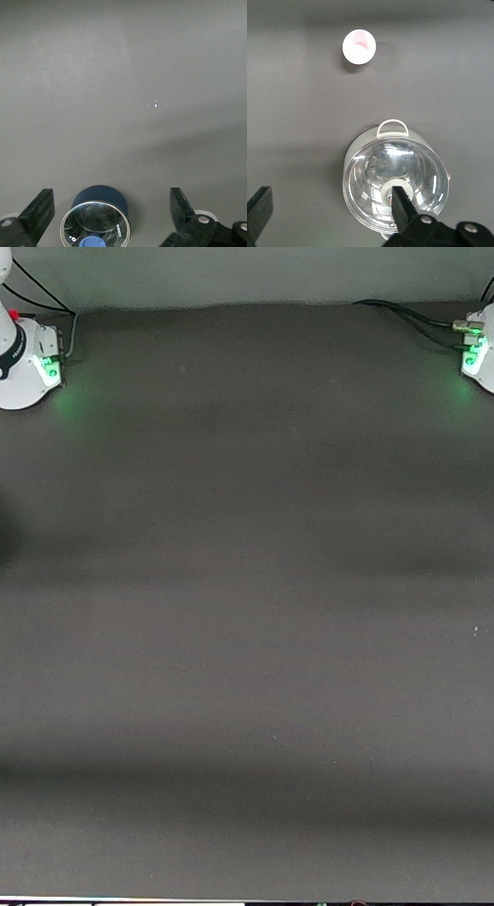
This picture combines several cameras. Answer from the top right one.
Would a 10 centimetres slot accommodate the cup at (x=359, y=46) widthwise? yes
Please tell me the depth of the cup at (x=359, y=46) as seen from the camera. 49.8 centimetres
